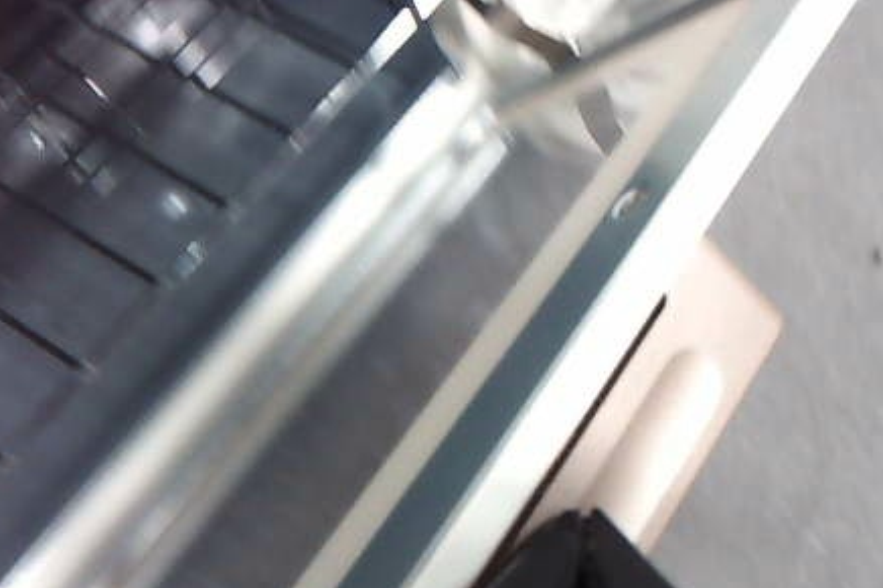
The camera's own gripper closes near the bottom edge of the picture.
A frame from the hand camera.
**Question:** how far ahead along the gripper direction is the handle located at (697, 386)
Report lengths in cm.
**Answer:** 2.3 centimetres

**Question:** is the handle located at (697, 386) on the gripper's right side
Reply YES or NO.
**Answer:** YES

